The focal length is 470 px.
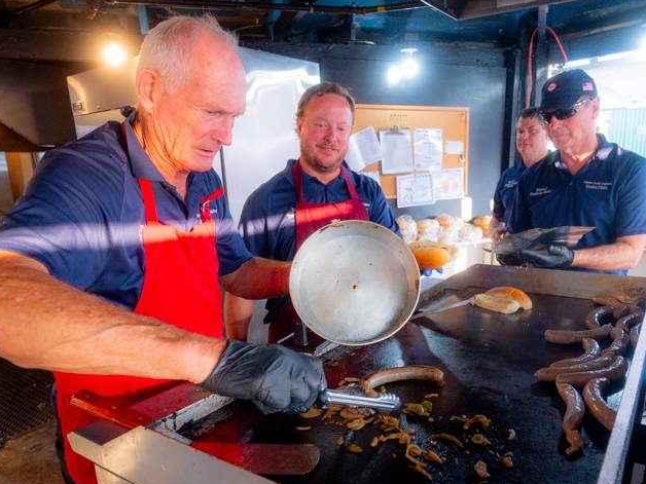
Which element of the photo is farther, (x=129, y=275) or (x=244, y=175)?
(x=244, y=175)

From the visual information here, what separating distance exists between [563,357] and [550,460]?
706 mm

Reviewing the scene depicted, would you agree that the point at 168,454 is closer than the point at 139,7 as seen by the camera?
Yes

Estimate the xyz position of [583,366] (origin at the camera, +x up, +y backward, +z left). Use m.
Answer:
(-0.42, -1.61, -0.88)

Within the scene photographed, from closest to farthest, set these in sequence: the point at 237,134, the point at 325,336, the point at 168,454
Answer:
the point at 168,454
the point at 325,336
the point at 237,134

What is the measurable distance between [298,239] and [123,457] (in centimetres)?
162

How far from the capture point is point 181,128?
4.77ft

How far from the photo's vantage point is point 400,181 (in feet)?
15.6

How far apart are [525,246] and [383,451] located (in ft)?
5.92

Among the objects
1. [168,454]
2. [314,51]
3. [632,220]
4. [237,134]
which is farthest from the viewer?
[314,51]

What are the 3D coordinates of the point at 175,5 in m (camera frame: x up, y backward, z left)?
(1.75, -3.42, 1.09)

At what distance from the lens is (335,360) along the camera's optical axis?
1747mm

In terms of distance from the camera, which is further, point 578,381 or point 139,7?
point 139,7

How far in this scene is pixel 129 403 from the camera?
143cm

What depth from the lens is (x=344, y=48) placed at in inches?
167

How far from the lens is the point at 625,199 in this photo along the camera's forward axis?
264 cm

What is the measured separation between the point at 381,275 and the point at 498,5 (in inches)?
62.7

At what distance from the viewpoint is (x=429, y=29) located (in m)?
4.70

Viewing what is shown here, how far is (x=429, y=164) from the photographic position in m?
4.89

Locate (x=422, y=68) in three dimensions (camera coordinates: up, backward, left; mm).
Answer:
(1736, -4706, -987)

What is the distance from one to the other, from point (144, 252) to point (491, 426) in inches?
45.6

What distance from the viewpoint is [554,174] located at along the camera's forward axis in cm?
292

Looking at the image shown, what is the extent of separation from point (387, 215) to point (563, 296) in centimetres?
107
